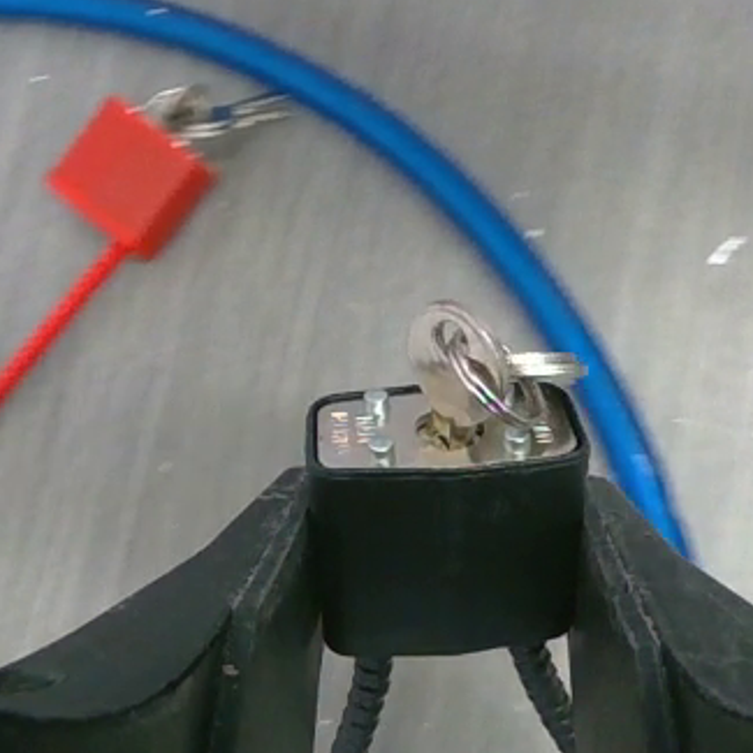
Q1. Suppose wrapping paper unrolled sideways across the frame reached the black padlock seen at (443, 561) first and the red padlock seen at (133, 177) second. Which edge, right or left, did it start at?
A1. Right.

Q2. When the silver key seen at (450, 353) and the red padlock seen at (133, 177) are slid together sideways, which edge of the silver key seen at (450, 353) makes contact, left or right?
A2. Left.

